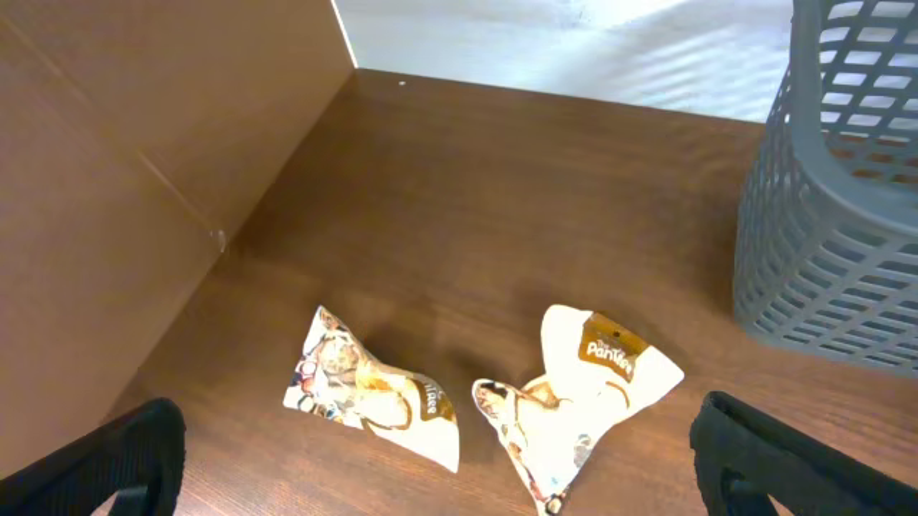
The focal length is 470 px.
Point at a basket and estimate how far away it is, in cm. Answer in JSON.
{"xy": [826, 238], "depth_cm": 31.4}
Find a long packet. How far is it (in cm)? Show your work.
Position in the image: (370, 396)
Opposite edges: (301, 355), (455, 416)
Size in pixels = sqrt((455 - 301)**2 + (416 - 355)**2) = 166 px
Physical size ~ 18.1 cm
Distance = focal length * physical size / size in pixels = 470 * 18.1 / 166 = 51.2 cm
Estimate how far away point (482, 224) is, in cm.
64.1
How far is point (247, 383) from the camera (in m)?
0.565
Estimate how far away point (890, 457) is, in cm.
43.3
